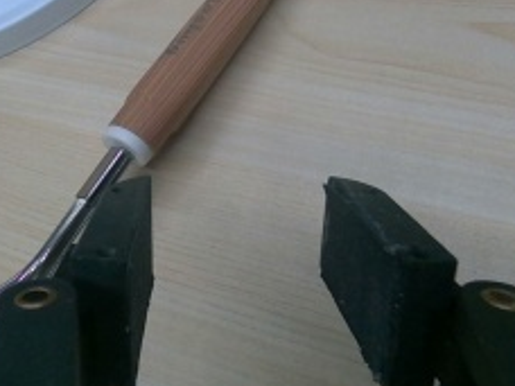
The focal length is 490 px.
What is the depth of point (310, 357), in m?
0.133
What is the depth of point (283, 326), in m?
0.139
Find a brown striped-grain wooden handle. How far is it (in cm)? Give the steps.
Location: (175, 84)
Edge pixels: (193, 16), (236, 49)
Span in the image = √((236 − 193)² + (49 − 16)²) = 54 px
Real span ≈ 1.9 cm
Depth = focal length × real span ÷ span in the image = 490 × 1.9 ÷ 54 = 17.2 cm
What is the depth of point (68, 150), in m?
0.185
